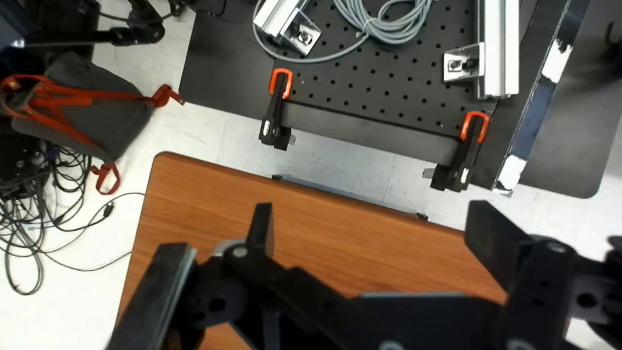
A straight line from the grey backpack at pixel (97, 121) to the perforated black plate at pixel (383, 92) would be 1.106 meters long.
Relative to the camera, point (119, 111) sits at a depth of 1.253 meters.
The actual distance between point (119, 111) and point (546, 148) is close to 1.273 meters.
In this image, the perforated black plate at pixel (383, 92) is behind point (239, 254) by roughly 0.376 meters.
